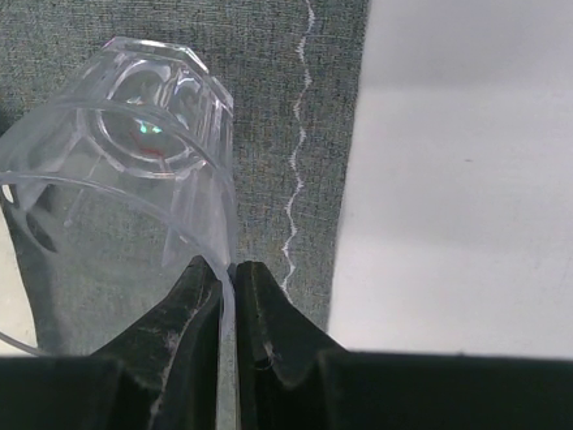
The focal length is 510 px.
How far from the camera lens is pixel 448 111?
0.203 m

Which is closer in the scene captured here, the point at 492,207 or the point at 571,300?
the point at 492,207

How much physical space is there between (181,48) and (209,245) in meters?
0.098

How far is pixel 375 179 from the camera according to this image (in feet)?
0.723

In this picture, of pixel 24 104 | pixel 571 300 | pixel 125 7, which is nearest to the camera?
pixel 125 7

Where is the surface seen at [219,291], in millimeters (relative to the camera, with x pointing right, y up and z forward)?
(-15, -17, 111)

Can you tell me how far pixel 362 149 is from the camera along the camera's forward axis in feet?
0.702

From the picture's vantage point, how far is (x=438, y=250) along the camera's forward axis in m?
0.238

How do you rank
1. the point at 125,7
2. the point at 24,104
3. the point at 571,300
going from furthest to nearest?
1. the point at 571,300
2. the point at 24,104
3. the point at 125,7

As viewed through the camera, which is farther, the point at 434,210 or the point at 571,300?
the point at 571,300

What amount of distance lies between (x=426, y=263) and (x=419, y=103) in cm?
7.7

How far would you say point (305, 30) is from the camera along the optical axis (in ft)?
0.621

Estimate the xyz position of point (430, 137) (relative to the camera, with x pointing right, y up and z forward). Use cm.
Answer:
(5.7, 3.1, 21.0)

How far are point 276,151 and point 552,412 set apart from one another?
189mm

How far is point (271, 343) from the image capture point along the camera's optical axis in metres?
0.082

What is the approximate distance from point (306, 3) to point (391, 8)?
0.030m

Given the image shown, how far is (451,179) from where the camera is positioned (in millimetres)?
218

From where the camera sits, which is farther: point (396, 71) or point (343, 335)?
point (343, 335)

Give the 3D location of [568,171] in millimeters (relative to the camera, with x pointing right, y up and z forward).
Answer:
(112, 18, 214)

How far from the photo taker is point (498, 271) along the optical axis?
242 millimetres

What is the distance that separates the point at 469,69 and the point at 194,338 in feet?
0.515

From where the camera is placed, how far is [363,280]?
24.9 cm

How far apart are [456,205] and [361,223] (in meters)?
0.040
